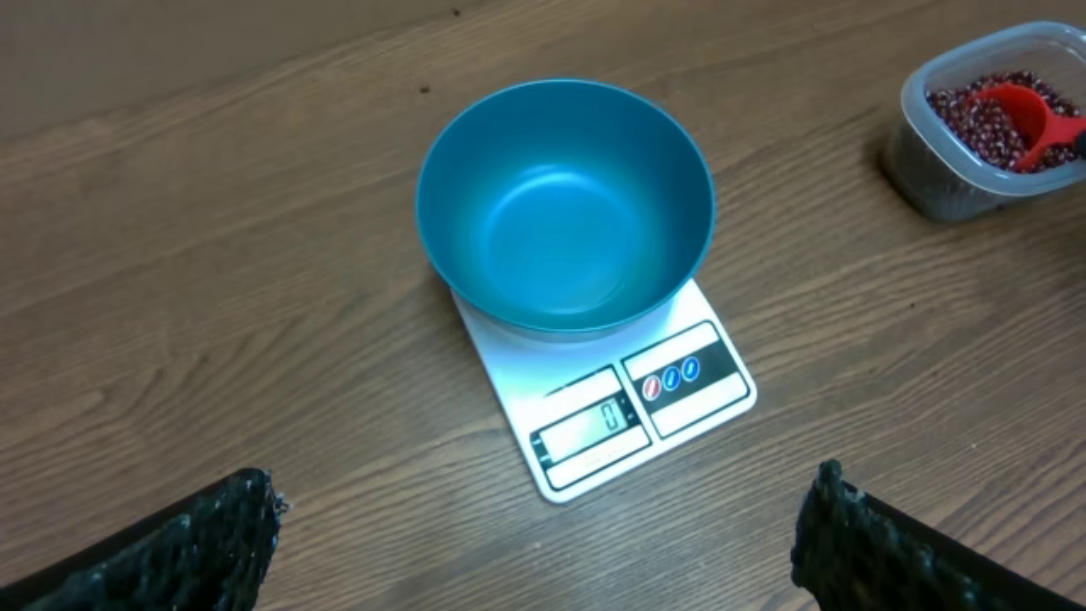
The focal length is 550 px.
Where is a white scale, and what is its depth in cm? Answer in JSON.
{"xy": [608, 397], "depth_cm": 34.5}
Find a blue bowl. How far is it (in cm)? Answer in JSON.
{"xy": [567, 202], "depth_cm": 37.9}
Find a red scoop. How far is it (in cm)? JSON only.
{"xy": [1046, 128], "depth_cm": 38.6}
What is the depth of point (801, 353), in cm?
37.7
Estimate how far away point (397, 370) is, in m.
0.373
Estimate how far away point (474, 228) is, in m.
0.361
